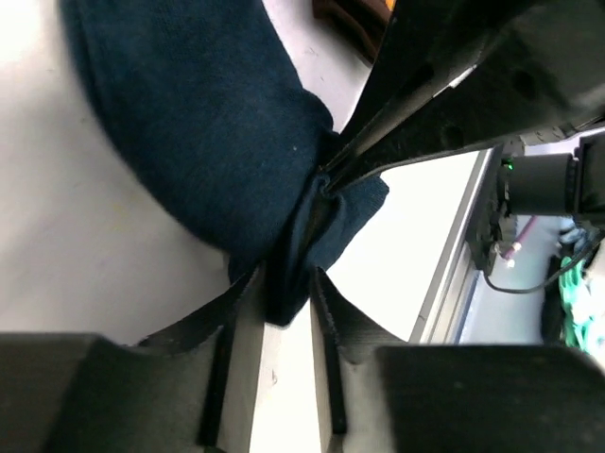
2 in forward along the gripper axis — would that still leave it short of the fabric at column 200, row 101? (Y/N) N
Tell me which way, left or right, the TCP should go for the fabric at column 200, row 101. Left
